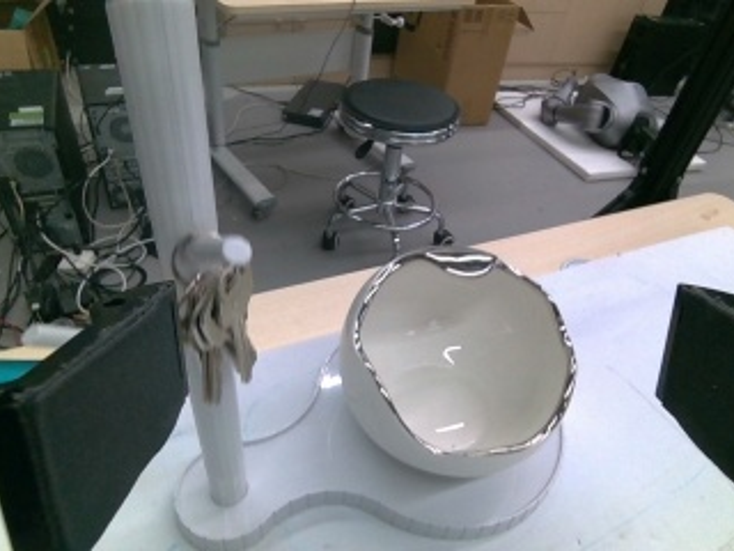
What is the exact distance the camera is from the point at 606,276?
0.492m

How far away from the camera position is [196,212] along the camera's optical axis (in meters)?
0.148

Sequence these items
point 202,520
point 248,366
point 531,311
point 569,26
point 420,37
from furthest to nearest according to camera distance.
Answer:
point 569,26, point 420,37, point 531,311, point 202,520, point 248,366

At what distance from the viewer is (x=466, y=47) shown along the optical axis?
2.074m

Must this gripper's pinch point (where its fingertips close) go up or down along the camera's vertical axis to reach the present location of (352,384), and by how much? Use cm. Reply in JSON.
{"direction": "down", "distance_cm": 5.2}

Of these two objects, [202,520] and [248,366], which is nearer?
[248,366]

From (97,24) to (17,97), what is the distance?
3.937 feet

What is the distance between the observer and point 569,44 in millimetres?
2866

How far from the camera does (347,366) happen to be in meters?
0.273

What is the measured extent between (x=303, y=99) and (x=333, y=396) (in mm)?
2102

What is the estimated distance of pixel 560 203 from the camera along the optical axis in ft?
6.343

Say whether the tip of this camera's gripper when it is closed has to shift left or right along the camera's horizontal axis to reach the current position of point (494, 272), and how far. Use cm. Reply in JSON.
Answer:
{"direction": "right", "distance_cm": 6.8}

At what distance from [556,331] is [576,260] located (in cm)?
27.5

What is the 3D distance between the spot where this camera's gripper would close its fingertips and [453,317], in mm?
236

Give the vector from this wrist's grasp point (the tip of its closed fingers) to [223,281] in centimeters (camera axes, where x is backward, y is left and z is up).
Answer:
(-4.6, 5.6, 0.6)

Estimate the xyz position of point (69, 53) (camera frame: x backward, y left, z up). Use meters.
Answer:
(-2.284, 1.366, 1.018)

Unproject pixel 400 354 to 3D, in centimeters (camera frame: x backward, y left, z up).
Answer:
(-34.1, -2.3, -5.4)

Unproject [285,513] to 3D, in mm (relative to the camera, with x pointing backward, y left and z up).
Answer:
(-281, 46, -134)

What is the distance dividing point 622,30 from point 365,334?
10.979 feet

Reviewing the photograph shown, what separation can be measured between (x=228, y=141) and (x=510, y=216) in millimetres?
1139

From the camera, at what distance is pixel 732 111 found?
9.371 ft

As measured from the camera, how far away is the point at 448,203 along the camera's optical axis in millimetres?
1834

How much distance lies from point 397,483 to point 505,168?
1977mm

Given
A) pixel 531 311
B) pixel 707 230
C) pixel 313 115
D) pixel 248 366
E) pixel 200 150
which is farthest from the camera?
pixel 313 115

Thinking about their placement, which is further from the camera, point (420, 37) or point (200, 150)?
point (420, 37)

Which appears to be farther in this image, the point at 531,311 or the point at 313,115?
the point at 313,115

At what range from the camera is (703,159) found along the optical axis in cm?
240.1
